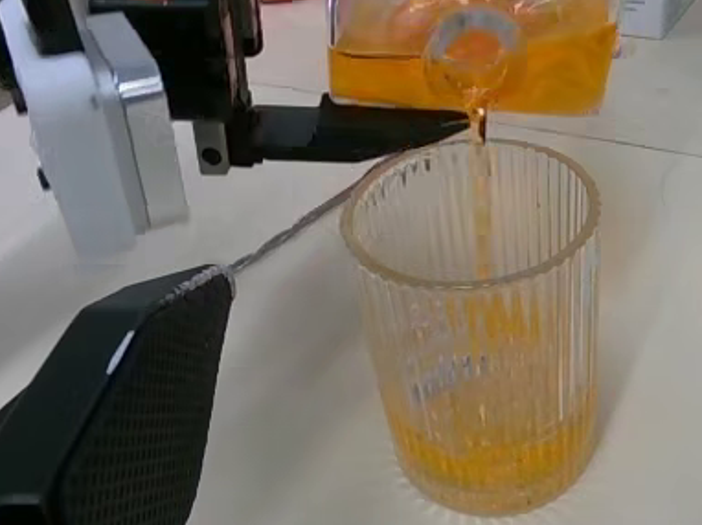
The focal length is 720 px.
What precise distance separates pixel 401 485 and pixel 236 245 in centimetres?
15.5

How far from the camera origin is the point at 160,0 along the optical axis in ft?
0.603

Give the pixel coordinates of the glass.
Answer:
[471, 327]

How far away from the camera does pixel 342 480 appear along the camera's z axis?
0.236 meters

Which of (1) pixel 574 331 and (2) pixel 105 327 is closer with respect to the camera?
(2) pixel 105 327

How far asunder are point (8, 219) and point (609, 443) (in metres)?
0.330

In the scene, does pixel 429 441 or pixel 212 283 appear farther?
pixel 429 441

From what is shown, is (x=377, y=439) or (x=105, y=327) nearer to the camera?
(x=105, y=327)

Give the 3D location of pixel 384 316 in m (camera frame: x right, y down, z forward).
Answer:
(0.009, 0.014, 0.182)

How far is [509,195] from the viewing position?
0.696 ft

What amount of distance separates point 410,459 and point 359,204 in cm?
8.2

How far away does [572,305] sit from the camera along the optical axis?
0.170m

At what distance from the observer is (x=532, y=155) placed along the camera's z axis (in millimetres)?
207

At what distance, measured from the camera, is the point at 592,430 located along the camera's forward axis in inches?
8.54

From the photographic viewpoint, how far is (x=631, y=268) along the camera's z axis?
0.287 metres

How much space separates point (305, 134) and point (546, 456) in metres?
0.121

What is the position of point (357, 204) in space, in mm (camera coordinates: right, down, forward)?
(2, -15, 191)

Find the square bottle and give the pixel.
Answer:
(475,35)

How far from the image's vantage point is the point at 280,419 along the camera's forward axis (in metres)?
0.259
